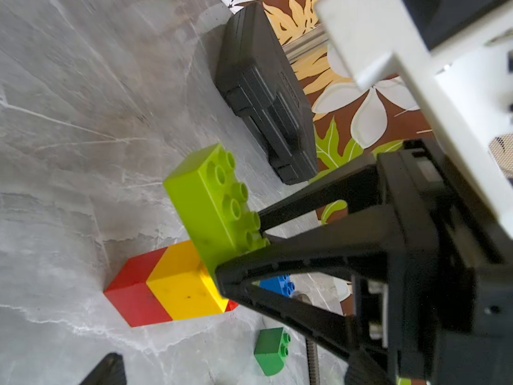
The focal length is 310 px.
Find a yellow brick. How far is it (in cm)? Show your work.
Pixel: (179, 281)
Edges: (164, 254), (202, 316)
Span in pixels = √((202 − 164)² + (316 − 254)²) = 73 px
Real span ≈ 4.2 cm
Depth = focal length × real span / span in pixels = 310 × 4.2 / 73 = 17.8 cm
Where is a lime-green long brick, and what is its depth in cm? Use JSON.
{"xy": [207, 194], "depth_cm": 13.1}
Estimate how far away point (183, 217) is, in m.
0.139
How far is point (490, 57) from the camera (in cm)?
9.8
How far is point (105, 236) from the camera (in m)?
0.215
